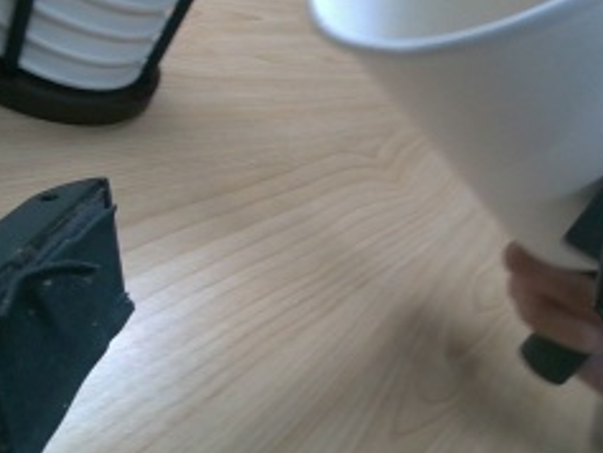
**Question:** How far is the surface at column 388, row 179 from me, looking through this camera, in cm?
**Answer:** Roughly 38.0 cm

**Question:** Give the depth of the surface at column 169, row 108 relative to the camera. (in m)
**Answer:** Roughly 0.293 m

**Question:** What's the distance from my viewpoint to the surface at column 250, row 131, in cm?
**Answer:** Roughly 32.3 cm

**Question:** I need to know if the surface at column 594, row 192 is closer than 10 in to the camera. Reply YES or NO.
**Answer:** YES

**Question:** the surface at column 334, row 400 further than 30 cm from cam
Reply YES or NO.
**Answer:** NO

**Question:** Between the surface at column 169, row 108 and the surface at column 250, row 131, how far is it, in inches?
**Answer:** Roughly 2.0 in

